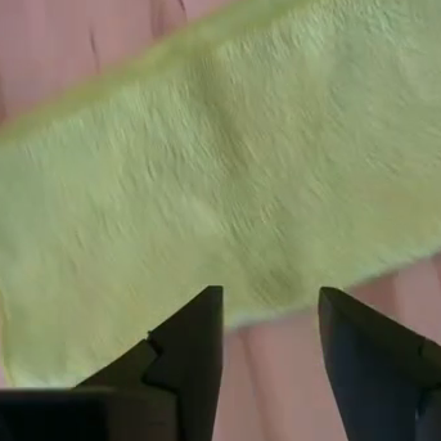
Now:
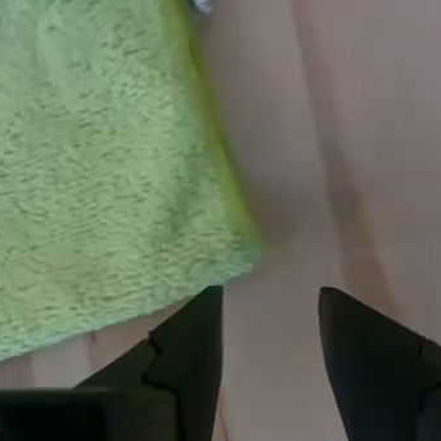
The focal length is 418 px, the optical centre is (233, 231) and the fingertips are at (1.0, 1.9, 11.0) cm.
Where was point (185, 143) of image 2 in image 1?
out of view
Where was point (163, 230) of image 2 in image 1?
out of view
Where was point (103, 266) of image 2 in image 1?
out of view
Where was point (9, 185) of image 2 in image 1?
[383, 154]
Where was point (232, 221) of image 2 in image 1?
out of view
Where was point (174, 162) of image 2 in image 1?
out of view
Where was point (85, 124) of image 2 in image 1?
[440, 108]
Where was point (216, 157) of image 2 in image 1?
out of view
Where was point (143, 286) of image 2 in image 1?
out of view
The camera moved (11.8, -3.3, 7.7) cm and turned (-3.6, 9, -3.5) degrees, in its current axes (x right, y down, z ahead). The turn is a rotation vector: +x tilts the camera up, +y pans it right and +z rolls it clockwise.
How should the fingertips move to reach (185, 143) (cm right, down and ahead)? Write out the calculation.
Same point in image 1: out of view, so can't triangulate
Estimated depth ≈ 12.2 cm
Right of the camera = (x - centre x) · depth / focal length = (185 - 233) · 12.2 / 418 = -1.4 cm
Down from the camera = (y - centre y) · depth / focal length = (143 - 231) · 12.2 / 418 = -2.6 cm
Offset = (right, down, depth) - fingertips = (-1.4, -2.6, 12.2) - (1.0, 1.9, 11.0) = (-2.4, -4.5, 1.2) cm
Between the fingers? no
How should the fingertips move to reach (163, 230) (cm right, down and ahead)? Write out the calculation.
Same point in image 1: out of view, so can't triangulate
Estimated depth ≈ 12.4 cm
Right of the camera = (x - centre x) · depth / focal length = (163 - 233) · 12.4 / 418 = -2.1 cm
Down from the camera = (y - centre y) · depth / focal length = (230 - 231) · 12.4 / 418 = 0.0 cm
Offset = (right, down, depth) - fingertips = (-2.1, 0.0, 12.4) - (1.0, 1.9, 11.0) = (-3.1, -1.9, 1.4) cm
Between the fingers? no
